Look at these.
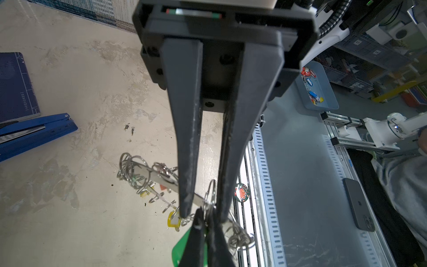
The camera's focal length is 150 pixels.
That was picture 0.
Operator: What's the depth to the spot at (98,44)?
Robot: 0.489 metres
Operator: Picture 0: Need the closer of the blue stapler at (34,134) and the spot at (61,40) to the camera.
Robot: the blue stapler at (34,134)
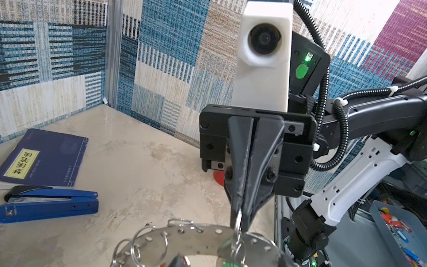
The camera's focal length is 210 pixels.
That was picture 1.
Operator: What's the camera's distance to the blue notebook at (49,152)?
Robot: 0.540 metres
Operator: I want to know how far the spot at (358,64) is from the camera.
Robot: 0.588 metres
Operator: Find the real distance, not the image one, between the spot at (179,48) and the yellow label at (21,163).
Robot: 0.511 metres
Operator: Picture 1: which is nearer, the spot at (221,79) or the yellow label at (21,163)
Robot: the yellow label at (21,163)
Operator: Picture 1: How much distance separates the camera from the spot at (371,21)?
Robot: 0.542 metres
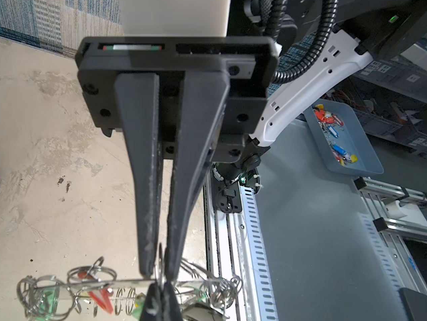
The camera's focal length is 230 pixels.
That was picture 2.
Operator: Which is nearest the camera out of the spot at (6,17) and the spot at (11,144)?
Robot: the spot at (11,144)
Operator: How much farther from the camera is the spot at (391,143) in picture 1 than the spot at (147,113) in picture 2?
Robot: 0.266 metres
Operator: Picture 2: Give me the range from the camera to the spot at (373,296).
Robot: 0.605 metres
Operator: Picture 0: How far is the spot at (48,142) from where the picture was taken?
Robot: 0.338 metres
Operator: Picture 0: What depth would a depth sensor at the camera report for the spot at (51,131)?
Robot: 0.330 metres
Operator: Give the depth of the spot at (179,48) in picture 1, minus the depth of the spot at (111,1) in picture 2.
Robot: 0.193 metres
